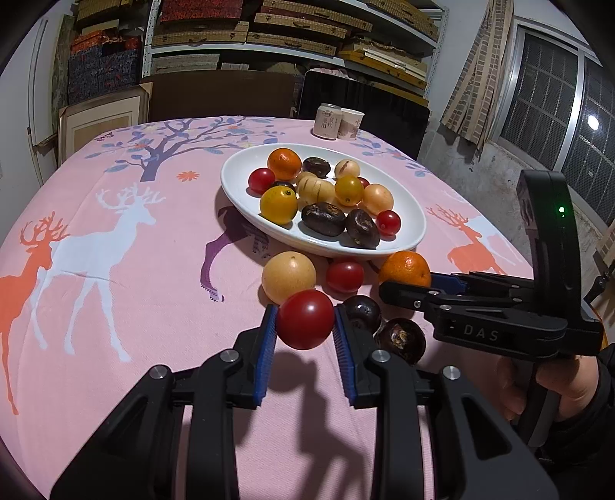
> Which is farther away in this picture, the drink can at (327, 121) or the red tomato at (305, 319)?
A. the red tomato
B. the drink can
B
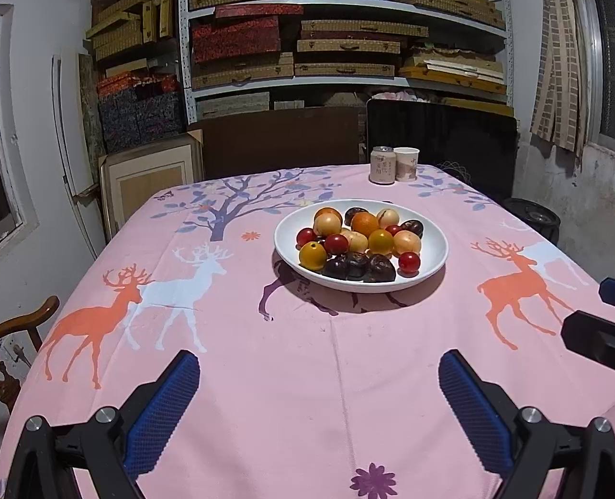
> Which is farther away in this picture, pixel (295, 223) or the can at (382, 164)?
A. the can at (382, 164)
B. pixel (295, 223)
A
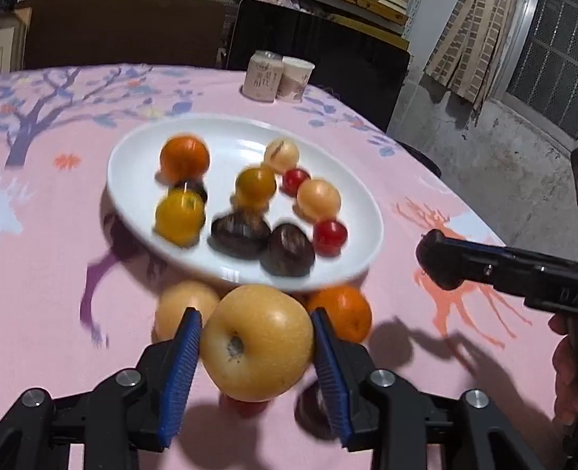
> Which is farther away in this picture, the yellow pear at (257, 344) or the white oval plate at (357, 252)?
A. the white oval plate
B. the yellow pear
A
